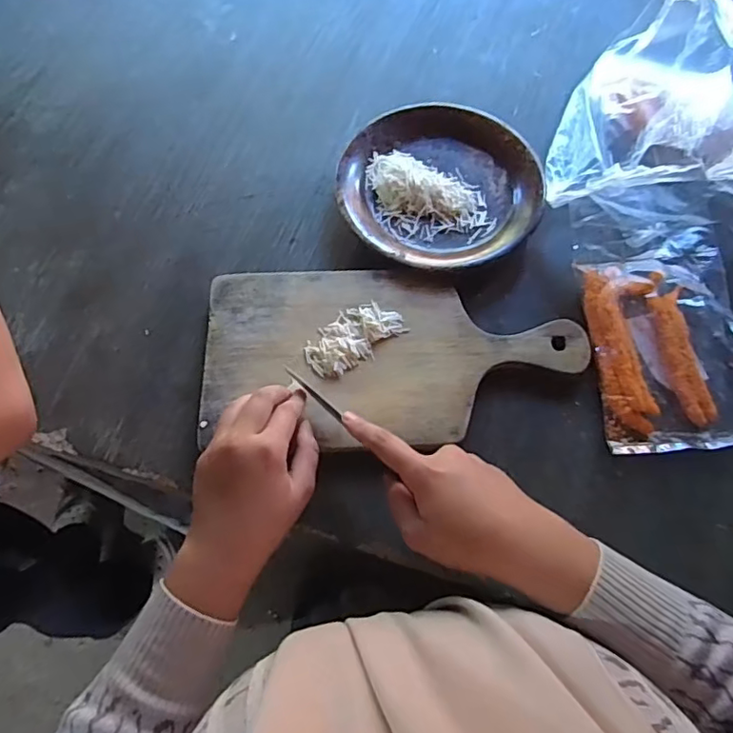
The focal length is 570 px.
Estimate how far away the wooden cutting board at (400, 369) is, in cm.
47.5
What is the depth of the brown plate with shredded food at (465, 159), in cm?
53.9
